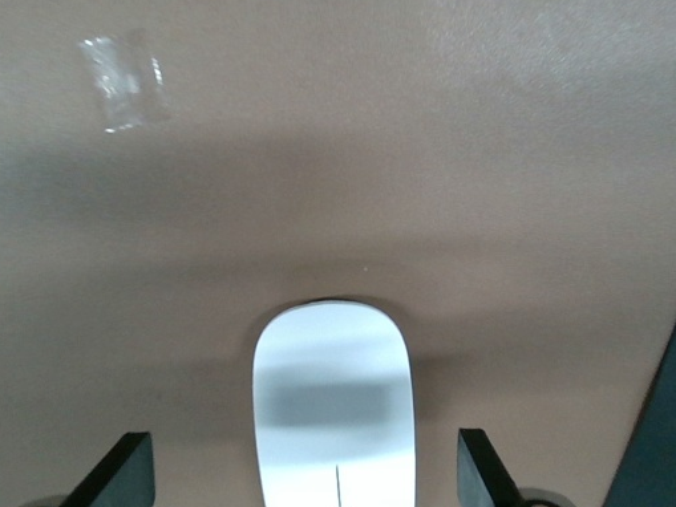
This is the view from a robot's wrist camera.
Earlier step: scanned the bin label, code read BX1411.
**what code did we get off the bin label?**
BX1411

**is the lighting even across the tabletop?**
no, soft shadow bands across it

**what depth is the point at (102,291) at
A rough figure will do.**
About 8 inches.

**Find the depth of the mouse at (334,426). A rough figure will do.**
About 8 inches.

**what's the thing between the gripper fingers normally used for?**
moving a computer's cursor and clicking

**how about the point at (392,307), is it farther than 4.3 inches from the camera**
Yes.

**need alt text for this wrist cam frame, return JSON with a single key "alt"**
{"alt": "White computer mouse on a tan surface between two dark gripper fingers, with a small clear piece of plastic at upper left"}

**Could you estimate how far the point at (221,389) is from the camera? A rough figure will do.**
About 8 inches.

